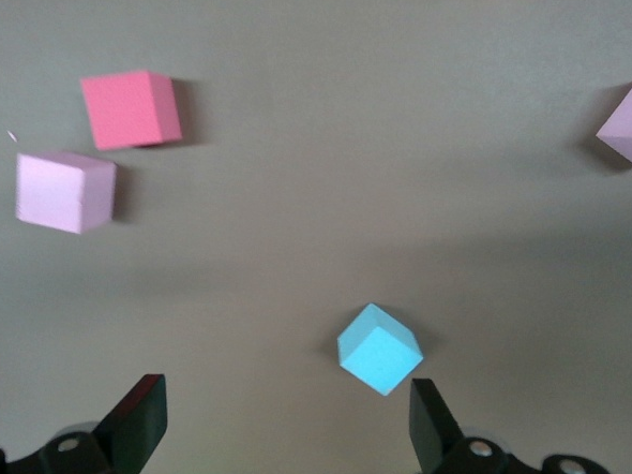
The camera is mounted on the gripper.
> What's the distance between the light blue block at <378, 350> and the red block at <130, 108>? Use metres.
Looks like 0.325 metres.
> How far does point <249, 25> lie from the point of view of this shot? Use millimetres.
397 millimetres from the camera.
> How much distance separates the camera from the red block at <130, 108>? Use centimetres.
36.2 centimetres or so.
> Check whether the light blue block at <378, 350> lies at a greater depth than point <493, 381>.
no
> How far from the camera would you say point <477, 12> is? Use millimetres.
391 millimetres, roughly.
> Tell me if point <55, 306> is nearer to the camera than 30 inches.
yes
